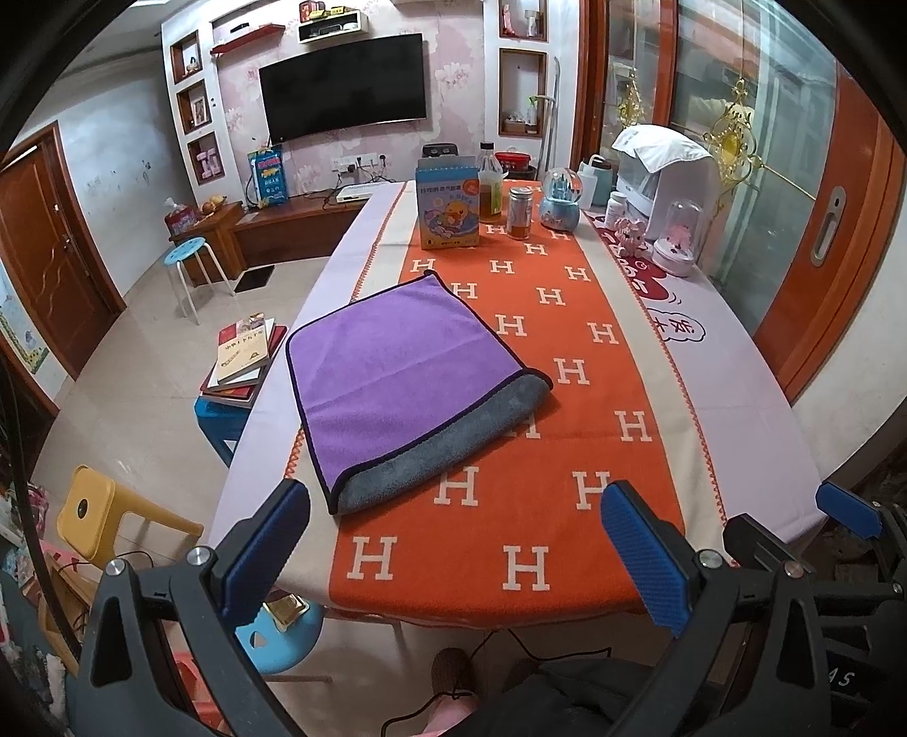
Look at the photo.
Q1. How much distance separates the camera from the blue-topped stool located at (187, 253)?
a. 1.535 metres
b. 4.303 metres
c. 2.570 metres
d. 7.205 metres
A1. a.

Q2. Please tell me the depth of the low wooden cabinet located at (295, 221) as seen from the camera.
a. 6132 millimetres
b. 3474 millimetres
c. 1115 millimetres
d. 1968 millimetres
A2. d.

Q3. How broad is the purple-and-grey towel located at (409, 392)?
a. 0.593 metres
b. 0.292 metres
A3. b.

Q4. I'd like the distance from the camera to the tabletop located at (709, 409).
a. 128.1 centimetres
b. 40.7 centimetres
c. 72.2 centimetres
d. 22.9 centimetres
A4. b.

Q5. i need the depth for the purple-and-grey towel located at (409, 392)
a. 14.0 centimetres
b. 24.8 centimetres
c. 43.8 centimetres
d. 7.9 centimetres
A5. c.

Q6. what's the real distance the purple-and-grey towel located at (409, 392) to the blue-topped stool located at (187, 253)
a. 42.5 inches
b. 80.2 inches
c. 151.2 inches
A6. b.

